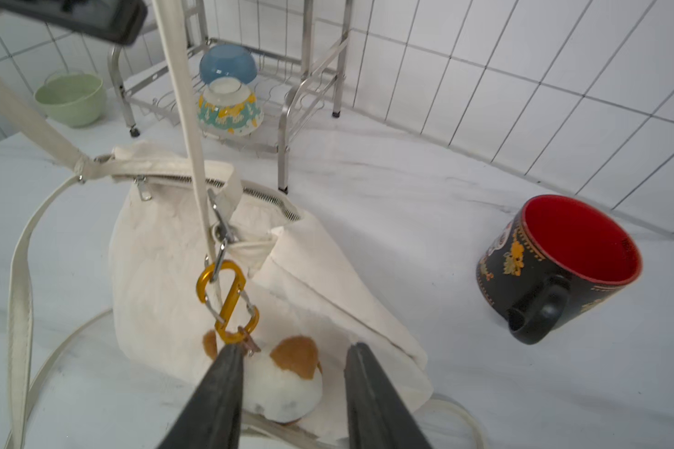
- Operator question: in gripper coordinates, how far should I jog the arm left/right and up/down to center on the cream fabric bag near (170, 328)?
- Left: 10.0 cm; down: 11.7 cm.
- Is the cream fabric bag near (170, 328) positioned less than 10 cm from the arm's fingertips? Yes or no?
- No.
